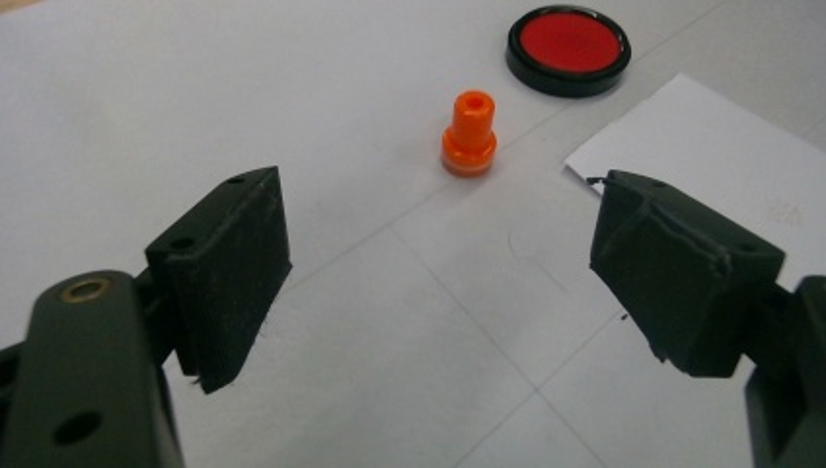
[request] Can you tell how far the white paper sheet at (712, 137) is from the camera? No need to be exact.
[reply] 21 cm
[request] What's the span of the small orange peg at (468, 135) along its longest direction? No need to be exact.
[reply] 4 cm
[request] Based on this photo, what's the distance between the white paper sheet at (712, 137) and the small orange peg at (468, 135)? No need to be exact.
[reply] 13 cm
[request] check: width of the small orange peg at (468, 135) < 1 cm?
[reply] No
